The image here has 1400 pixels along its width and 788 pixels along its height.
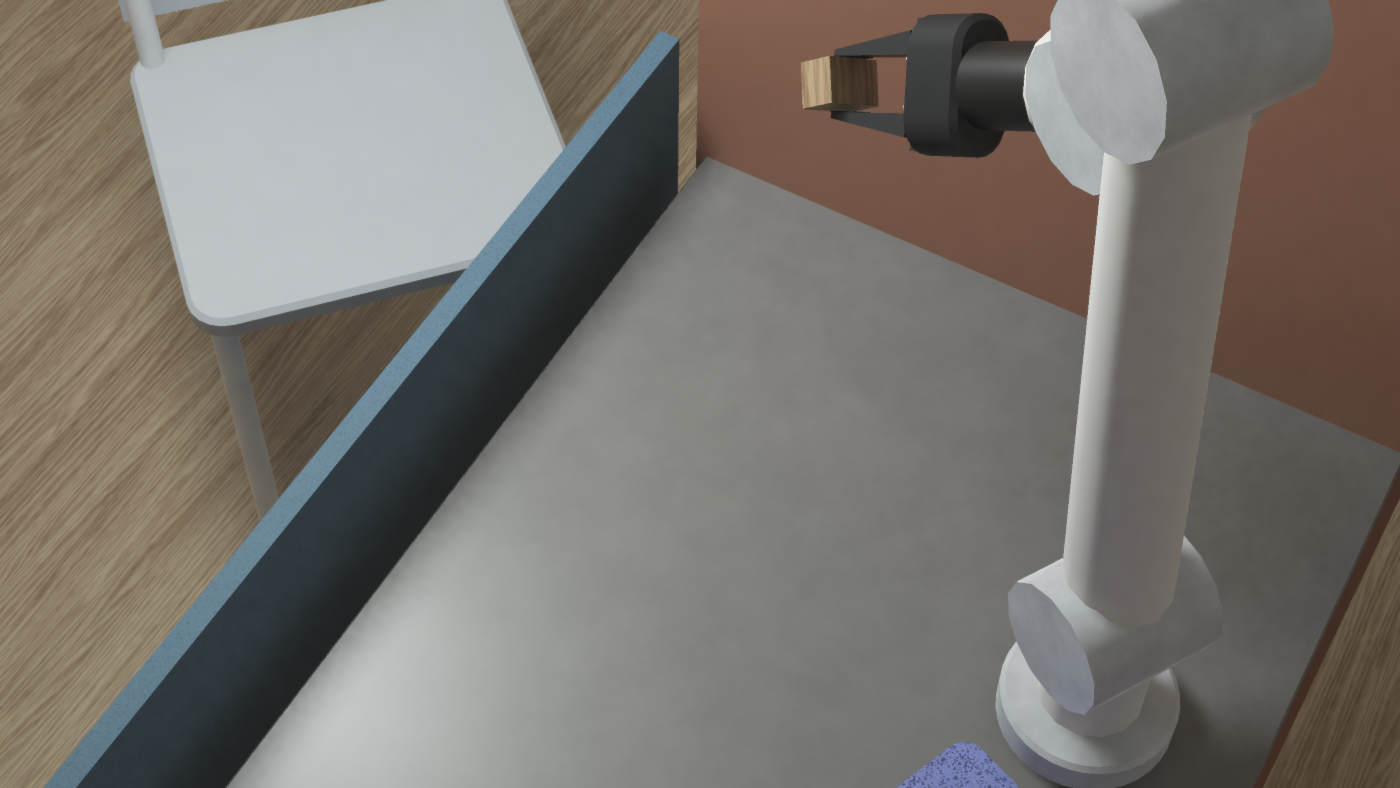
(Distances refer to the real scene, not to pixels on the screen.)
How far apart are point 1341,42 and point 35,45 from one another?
212.7 cm

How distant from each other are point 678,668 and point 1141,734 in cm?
36.4

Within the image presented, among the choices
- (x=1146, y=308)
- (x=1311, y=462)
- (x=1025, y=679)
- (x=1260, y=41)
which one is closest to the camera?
(x=1260, y=41)

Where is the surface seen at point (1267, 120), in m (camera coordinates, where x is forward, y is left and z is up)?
(1.734, -0.436, 0.210)

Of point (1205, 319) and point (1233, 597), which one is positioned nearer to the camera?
point (1205, 319)

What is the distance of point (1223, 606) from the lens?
1835mm

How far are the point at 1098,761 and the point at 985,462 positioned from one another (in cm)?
30.7

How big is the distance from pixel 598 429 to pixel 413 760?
34.3cm

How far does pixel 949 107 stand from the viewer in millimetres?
1574

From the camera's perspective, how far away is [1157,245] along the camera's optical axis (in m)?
1.33

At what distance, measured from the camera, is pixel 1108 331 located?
1406 millimetres

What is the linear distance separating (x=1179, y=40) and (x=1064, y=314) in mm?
817

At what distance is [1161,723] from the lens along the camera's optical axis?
1731mm

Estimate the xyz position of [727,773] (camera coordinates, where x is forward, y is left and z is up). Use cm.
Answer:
(174.0, -2.1, -29.2)

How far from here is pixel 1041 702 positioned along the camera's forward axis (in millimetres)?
1740

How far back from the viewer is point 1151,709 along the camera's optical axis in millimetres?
1738

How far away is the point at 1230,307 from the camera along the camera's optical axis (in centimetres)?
190.5

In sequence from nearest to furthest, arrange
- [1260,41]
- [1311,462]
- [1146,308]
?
[1260,41] < [1146,308] < [1311,462]

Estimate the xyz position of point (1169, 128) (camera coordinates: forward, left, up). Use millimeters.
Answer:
(1223, -254, 144)

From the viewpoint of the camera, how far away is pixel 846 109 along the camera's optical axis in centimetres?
171.4

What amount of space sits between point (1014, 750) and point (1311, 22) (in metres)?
0.71
